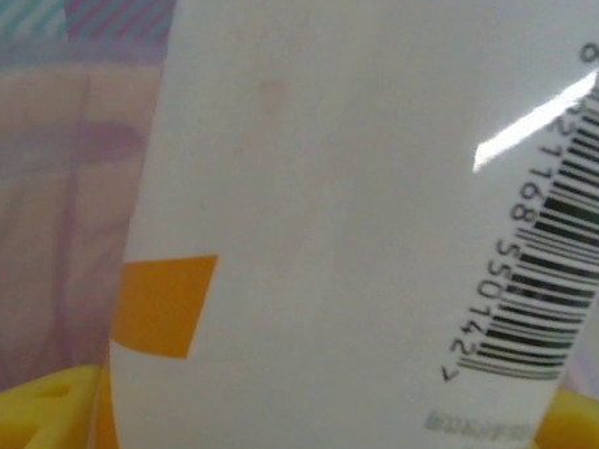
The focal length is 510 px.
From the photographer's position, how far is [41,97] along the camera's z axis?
199 millimetres

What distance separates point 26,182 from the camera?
0.224 meters

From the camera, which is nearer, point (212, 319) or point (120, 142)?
point (212, 319)

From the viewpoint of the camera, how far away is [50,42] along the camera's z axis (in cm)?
23.8

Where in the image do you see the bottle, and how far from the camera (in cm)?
[377,183], 5.4 cm

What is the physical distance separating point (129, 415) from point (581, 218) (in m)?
0.059

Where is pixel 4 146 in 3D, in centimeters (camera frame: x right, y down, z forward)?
(-12.4, -3.2, 20.5)

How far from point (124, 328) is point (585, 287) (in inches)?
2.24

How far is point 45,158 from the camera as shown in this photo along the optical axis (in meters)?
0.220

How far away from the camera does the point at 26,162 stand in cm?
21.7

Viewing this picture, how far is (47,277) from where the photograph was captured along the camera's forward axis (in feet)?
0.888

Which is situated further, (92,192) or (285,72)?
(92,192)

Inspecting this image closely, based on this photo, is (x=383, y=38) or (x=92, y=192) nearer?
(x=383, y=38)

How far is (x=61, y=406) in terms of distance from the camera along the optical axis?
0.237ft

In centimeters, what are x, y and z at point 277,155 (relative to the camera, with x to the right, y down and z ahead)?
(-0.3, -0.8, 5.7)

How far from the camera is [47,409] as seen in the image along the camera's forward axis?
0.071 meters

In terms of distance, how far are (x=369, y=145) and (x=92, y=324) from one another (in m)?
0.304

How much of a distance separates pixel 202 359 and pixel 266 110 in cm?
3.0
